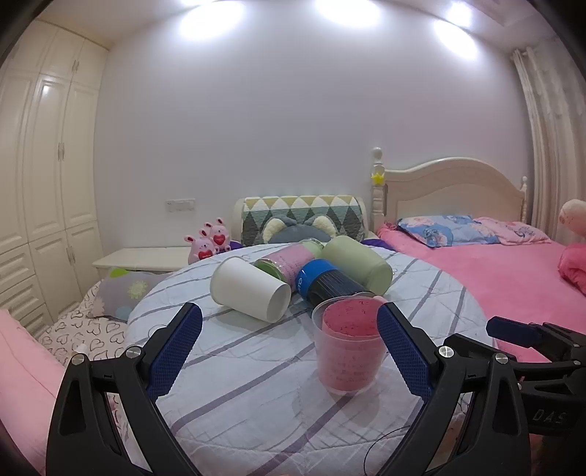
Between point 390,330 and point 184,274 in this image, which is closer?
point 390,330

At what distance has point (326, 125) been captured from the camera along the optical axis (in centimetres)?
123.8

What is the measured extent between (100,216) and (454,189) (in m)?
2.85

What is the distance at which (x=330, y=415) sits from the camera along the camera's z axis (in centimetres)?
13.3

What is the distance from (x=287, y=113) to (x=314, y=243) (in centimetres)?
114.3

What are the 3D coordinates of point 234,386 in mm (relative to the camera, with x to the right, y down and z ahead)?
(-46, 127, 163)

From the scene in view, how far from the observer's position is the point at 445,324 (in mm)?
216

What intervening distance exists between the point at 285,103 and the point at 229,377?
4.657 ft

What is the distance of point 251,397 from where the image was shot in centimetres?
15.2

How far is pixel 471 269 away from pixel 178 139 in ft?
5.83

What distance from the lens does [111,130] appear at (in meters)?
1.27

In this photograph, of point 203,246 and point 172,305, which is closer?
point 172,305

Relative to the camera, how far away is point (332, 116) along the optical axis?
4.003 ft

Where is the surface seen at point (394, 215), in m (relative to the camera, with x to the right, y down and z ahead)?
(0.685, -0.159, 1.332)

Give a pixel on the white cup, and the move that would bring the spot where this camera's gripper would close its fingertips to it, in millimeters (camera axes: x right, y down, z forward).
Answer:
(249, 293), offset (-44, 27, 125)

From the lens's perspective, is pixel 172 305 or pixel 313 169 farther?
pixel 313 169

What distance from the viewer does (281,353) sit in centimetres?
21.1

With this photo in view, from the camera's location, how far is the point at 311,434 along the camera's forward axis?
0.384ft
